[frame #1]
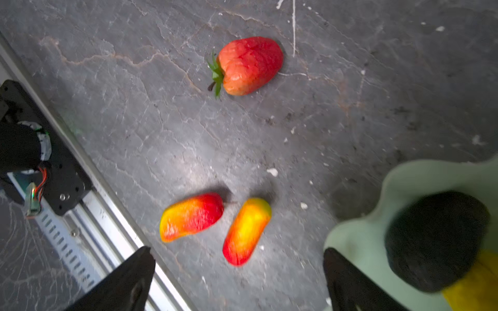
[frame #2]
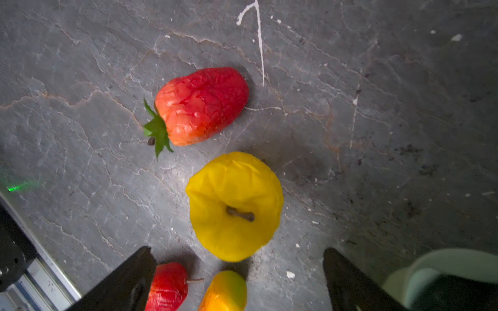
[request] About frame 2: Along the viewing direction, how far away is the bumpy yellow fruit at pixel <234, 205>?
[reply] approximately 10.6 cm
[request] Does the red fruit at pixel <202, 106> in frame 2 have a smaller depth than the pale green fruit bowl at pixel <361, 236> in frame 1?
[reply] yes
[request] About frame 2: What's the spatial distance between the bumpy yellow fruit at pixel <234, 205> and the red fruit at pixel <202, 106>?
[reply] approximately 6.6 cm
